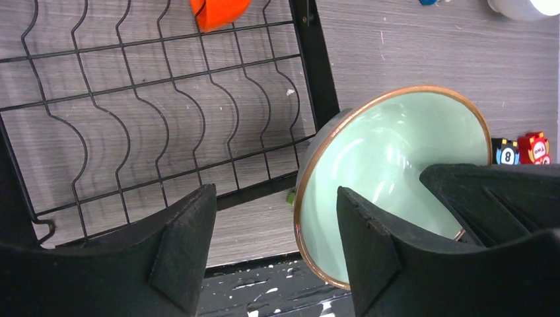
Need the farther of the spot at x=15, y=233 and the spot at x=312, y=111 from the camera.
Answer:
The spot at x=312, y=111.
I need the actual distance from the spot at x=312, y=111 to the spot at x=513, y=43, not the on-screen one. In millimeters, please.
Answer:
396 millimeters.
Am I right that the spot at x=376, y=211 is closer to the camera than the spot at x=513, y=43, or not? Yes or no?
Answer:
Yes.
How far from the camera would you say the spot at x=311, y=24 is in millimeters?
Answer:
279 millimeters.
